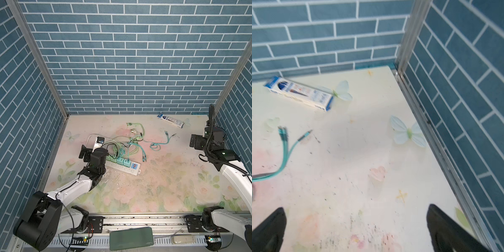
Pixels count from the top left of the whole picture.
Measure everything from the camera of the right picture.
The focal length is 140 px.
Which is farther out, the spot at pixel (309, 238) or the spot at pixel (413, 219)?
[A] the spot at pixel (413, 219)
[B] the spot at pixel (309, 238)
A
What's the difference between how far the spot at pixel (500, 243) is and how far the spot at pixel (294, 189) is from the camera?
[A] 7.1 cm
[B] 2.8 cm
[C] 4.5 cm
A
Estimate the distance from the camera to the spot at pixel (336, 176).
[A] 6.9 cm
[B] 64.1 cm
[C] 14.5 cm
[D] 30.5 cm
D
Depth estimate for the spot at pixel (490, 68), please.
[A] 49.8 cm
[B] 19.1 cm
[C] 30.9 cm
C
Find the depth of the spot at pixel (400, 238).
[A] 42.8 cm
[B] 18.0 cm
[C] 11.6 cm
[D] 27.7 cm
D
